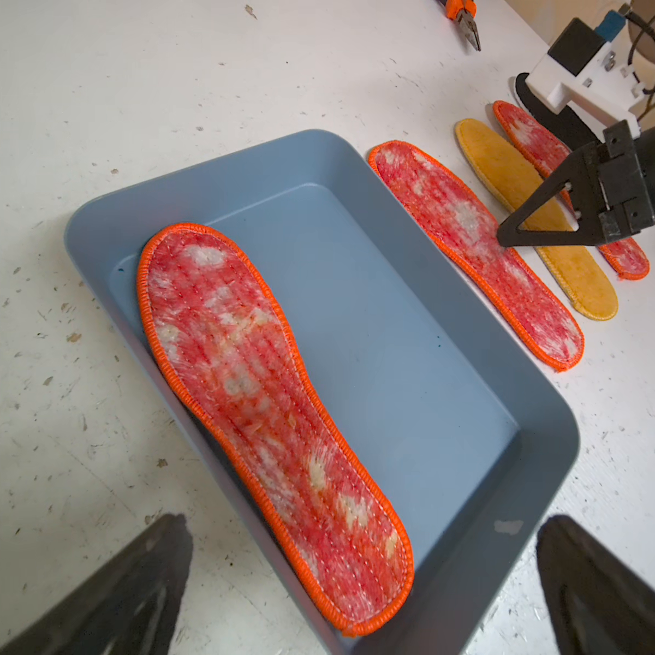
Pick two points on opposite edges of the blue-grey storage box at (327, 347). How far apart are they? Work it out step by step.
Physical size ≈ 27.0 cm
Edges: (205, 162), (494, 600)
Size in pixels = √((494 − 205)² + (600 − 162)²) = 525 px
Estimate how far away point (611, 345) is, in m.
0.326
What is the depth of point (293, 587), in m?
0.165
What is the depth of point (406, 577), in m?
0.189
